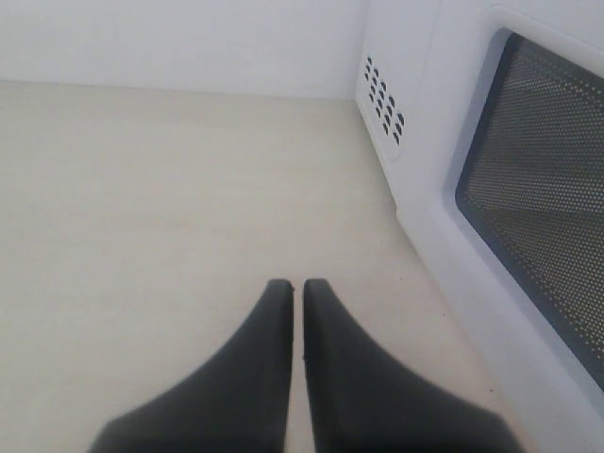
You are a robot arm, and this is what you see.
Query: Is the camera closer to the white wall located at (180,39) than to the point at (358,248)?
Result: No.
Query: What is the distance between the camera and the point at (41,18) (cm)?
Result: 59.0 cm.
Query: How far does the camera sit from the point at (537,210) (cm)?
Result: 27.1 cm.
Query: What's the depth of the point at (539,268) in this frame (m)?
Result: 0.272 m.
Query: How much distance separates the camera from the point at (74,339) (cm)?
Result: 31.7 cm.
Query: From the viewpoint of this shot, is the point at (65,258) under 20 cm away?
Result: No.
